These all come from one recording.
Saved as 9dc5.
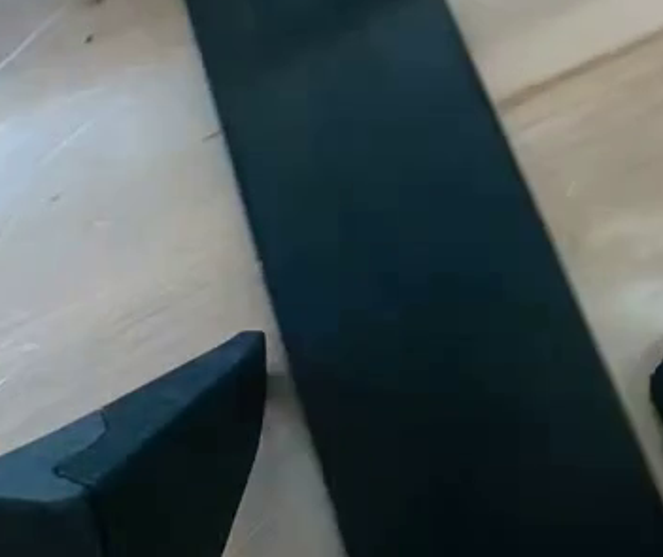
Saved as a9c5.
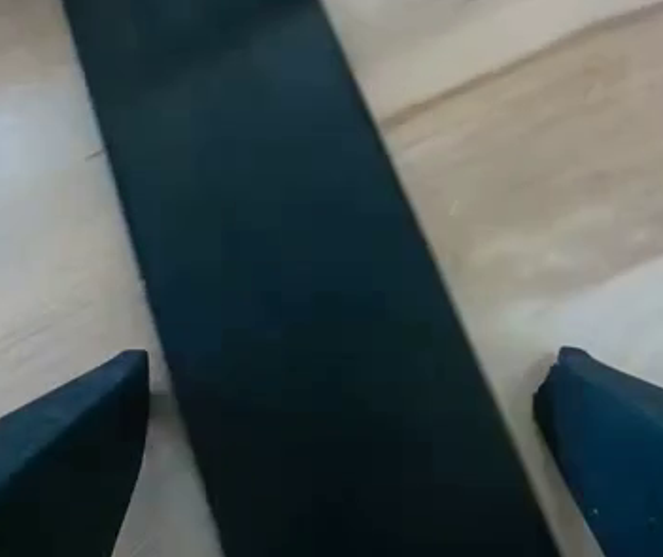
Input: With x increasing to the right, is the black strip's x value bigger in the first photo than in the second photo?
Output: yes
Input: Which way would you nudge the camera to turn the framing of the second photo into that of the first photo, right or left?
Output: left
